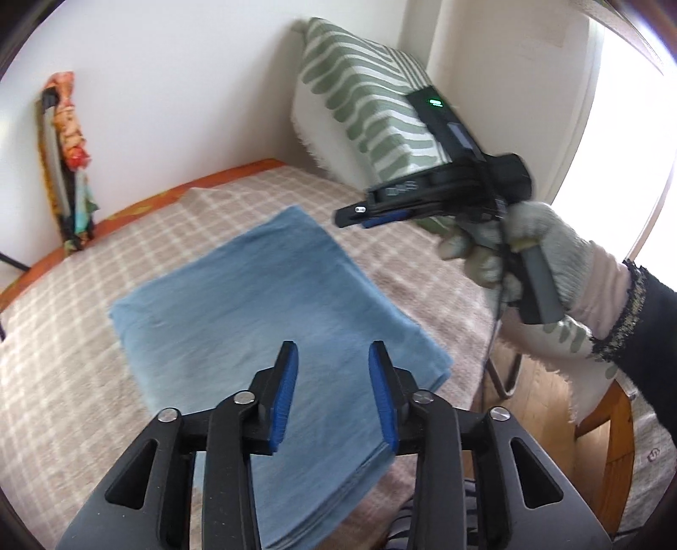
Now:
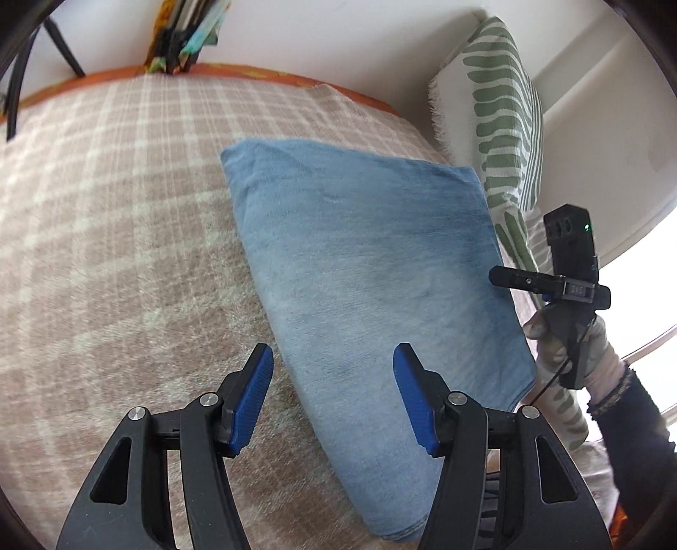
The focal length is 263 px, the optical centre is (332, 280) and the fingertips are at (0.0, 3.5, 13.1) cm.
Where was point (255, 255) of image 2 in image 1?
[139, 379]
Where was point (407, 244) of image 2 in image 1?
[226, 323]
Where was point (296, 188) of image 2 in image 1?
[138, 327]
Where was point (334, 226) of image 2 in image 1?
[162, 342]
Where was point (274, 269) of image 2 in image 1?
[148, 384]
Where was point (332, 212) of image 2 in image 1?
[160, 332]
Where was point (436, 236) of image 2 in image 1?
[261, 298]
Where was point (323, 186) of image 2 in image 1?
[151, 318]
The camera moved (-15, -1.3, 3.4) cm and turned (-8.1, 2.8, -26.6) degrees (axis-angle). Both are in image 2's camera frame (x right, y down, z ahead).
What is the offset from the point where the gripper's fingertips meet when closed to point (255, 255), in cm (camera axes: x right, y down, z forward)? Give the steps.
In image 1: (139, 379)
Lens distortion: too large to triangulate
Depth ≈ 13.6 cm
Right of the camera = (x - centre x) * depth / focal length = (255 - 332) * 13.6 / 263 = -4.0 cm
Down from the camera = (y - centre y) * depth / focal length = (255 - 280) * 13.6 / 263 = -1.3 cm
From the fingertips = (right, down, depth) - fingertips = (-4.0, -1.3, 13.6) - (0.0, 3.5, 13.1) = (-4.0, -4.8, 0.5) cm
Would closing now pinch that exact spot? no
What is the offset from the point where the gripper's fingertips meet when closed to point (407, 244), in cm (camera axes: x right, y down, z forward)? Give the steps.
In image 1: (226, 323)
Lens distortion: small
With the camera's turn undone = (226, 323) rotated by (8.1, -2.8, 26.6) degrees = (211, 231)
Parallax in x = 211 - 407 = -196 px
Pixels from centre = 211 - 332 = -121 px
Depth = (focal length * move right - pixels from centre * move ahead) / parallax = (263 * (-15) - (-121) * 3.4) / (-196) = (-3945 - (-411.4)) / (-196) = -3533.6 / (-196) = 18.0 cm
Right of the camera ≈ 5.3 cm
Down from the camera ≈ -2.6 cm
From the fingertips = (right, down, depth) - fingertips = (5.3, -2.6, 18.0) - (0.0, 3.5, 13.1) = (5.3, -6.1, 4.9) cm
Would closing now pinch that exact spot? no
